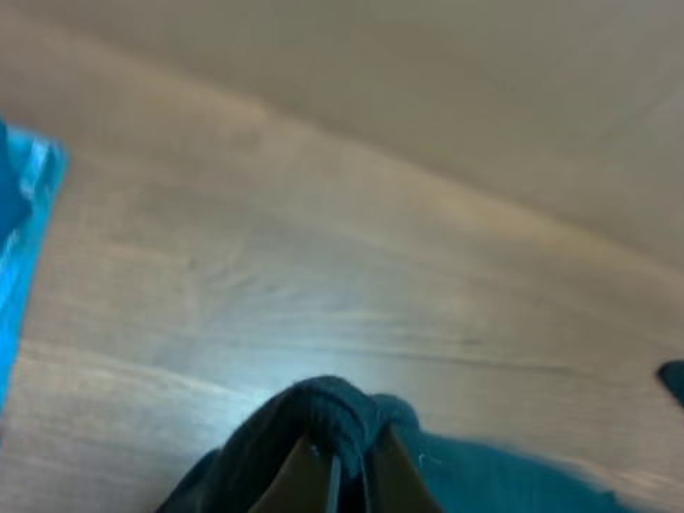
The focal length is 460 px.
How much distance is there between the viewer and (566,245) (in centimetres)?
74.1

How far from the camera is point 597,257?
2.482ft

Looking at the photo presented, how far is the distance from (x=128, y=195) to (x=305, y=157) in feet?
0.74

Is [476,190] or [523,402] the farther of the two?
[476,190]

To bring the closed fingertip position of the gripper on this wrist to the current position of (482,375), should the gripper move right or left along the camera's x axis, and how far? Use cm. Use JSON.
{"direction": "right", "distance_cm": 17.8}

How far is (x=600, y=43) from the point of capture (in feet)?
1.63

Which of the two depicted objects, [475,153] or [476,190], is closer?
[475,153]

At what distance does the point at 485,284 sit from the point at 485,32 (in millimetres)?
323

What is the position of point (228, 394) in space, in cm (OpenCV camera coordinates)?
(-11.4, 13.9, 47.0)

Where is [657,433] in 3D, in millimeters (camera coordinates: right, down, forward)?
(455, 255, 649)

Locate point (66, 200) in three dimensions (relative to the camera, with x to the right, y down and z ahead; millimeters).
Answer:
(-289, -59, 489)

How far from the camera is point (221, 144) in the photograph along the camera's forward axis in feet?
1.92

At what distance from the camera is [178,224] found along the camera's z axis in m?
0.52

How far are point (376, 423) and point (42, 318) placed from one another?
46.0 cm

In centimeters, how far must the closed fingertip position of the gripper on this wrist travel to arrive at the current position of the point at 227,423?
40.2

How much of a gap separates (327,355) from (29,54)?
0.49 meters

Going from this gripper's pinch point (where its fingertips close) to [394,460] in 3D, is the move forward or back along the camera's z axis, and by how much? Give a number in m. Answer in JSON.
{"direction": "back", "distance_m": 0.029}

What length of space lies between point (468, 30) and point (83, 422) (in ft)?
1.81

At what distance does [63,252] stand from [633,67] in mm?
650

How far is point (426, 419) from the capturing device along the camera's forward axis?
0.54 m

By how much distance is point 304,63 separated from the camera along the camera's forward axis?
573mm

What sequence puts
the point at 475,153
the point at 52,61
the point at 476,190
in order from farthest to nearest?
the point at 476,190 → the point at 475,153 → the point at 52,61

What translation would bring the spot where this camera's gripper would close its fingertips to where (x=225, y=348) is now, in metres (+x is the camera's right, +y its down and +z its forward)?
(-0.122, 0.062, 0.391)

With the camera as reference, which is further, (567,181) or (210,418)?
(567,181)

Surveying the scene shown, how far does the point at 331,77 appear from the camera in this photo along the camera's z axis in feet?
1.92

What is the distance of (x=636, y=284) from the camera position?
2.507 ft

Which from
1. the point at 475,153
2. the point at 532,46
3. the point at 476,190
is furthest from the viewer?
the point at 476,190
